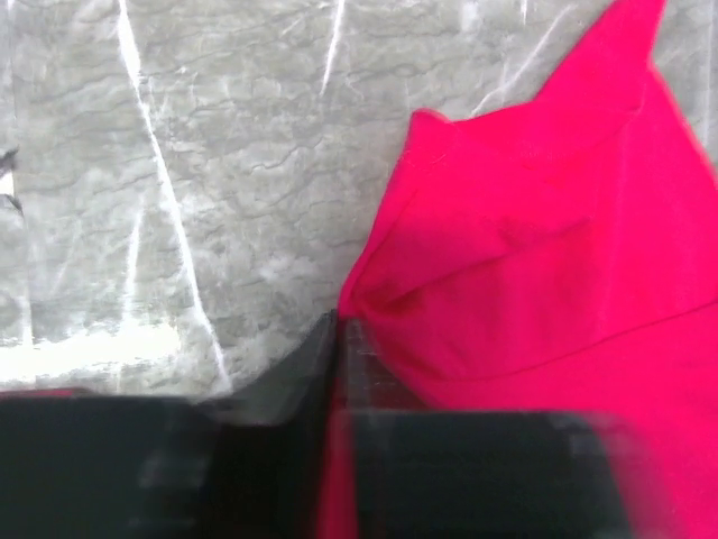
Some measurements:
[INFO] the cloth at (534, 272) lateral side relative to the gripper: Right.
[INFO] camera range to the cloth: 7.3 inches.
